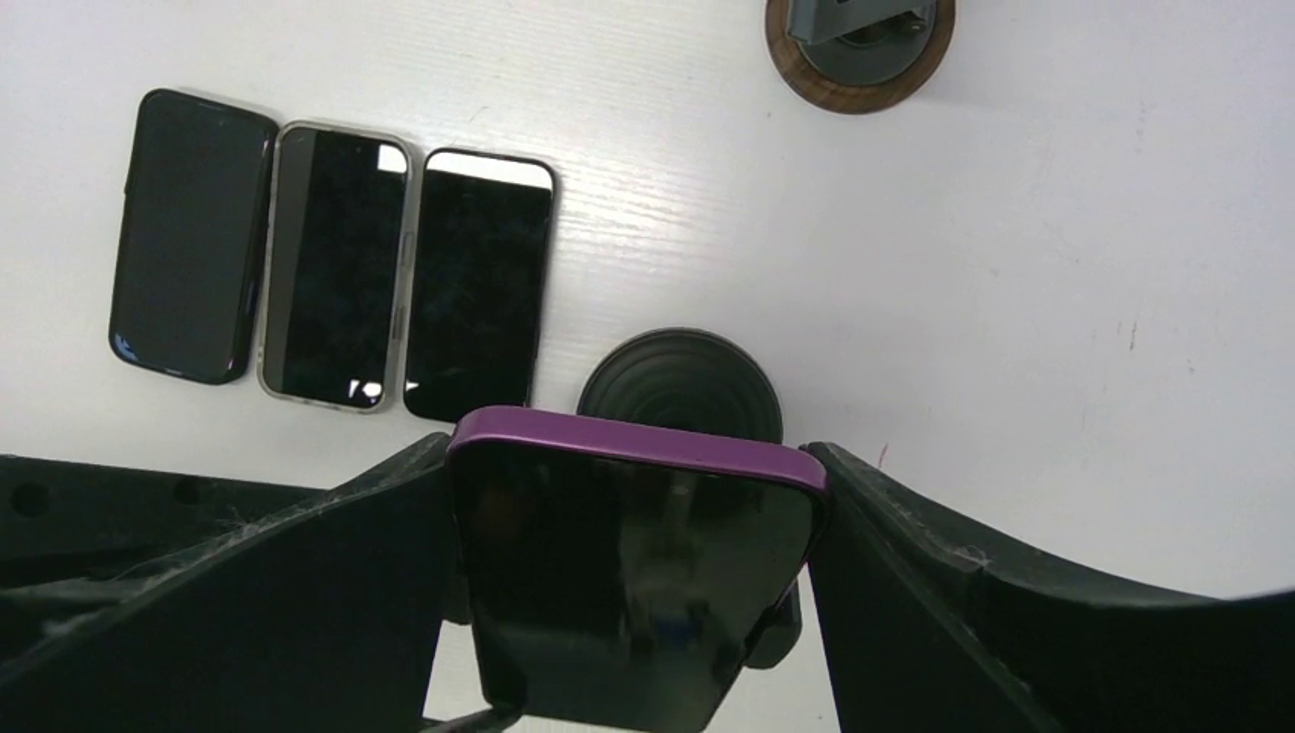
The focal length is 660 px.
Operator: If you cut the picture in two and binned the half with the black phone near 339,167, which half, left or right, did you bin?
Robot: left
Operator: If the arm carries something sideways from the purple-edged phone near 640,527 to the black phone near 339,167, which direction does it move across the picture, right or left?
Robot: left
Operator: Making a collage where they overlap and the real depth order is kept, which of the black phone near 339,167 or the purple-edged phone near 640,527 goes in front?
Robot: the purple-edged phone
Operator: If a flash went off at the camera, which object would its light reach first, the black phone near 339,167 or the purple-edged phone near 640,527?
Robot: the purple-edged phone
